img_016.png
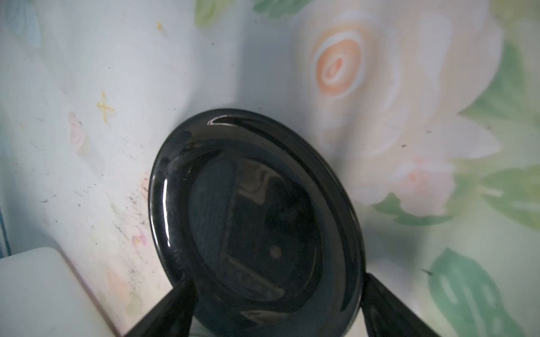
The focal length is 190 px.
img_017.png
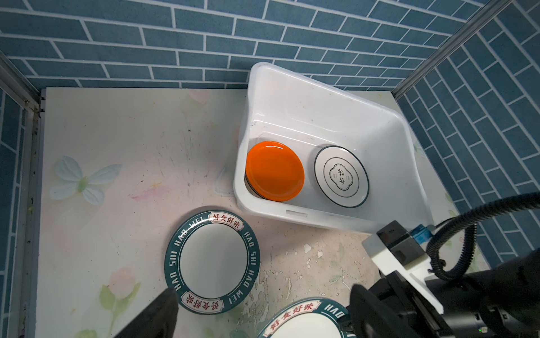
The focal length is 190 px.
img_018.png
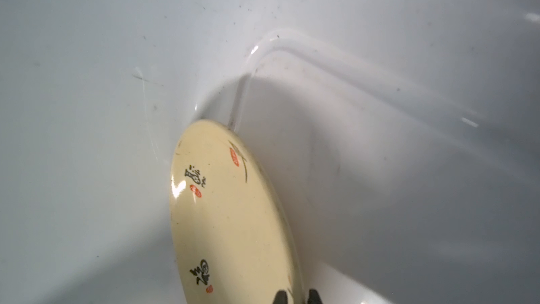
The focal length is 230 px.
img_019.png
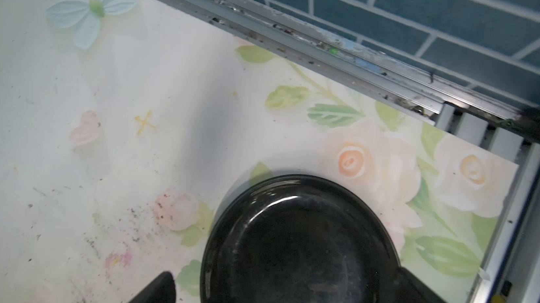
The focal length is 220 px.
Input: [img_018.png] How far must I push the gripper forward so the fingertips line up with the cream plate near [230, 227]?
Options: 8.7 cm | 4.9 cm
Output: 4.9 cm
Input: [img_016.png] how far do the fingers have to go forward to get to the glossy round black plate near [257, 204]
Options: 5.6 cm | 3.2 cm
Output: 3.2 cm
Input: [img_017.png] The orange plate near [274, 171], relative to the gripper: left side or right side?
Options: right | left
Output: right
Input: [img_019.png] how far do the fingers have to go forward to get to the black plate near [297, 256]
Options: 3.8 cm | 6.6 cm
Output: 6.6 cm
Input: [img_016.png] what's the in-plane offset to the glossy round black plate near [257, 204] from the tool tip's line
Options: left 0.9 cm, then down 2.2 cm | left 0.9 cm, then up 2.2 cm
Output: left 0.9 cm, then up 2.2 cm
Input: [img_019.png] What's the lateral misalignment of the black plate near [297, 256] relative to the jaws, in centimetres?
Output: Right 1.6 cm
